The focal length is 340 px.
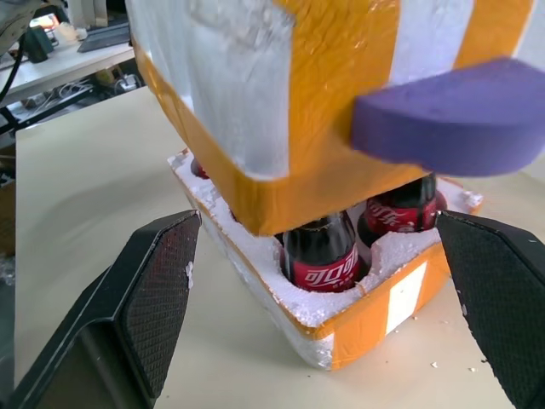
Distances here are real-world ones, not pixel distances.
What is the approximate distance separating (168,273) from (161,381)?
2.2cm

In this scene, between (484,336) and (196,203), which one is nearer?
(484,336)

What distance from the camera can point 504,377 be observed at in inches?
2.78

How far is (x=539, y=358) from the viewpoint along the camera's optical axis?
0.207ft

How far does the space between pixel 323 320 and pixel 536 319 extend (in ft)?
0.462

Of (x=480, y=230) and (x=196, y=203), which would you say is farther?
(x=196, y=203)

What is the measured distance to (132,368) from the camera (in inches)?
2.44

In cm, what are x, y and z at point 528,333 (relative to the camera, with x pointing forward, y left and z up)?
(6.5, -5.1, -2.6)

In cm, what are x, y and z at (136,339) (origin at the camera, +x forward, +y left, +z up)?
(6.2, 2.4, -2.5)

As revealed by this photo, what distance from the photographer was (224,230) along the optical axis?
0.851 ft

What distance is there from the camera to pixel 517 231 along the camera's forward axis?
0.076m

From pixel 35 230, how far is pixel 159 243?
1.611 feet

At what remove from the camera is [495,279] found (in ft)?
0.246

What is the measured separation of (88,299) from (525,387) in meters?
0.086

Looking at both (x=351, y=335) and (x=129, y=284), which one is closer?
(x=129, y=284)

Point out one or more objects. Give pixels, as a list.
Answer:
- cola bottles (319, 251)

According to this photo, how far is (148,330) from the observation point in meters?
0.066

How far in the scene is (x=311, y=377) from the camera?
24.8 centimetres
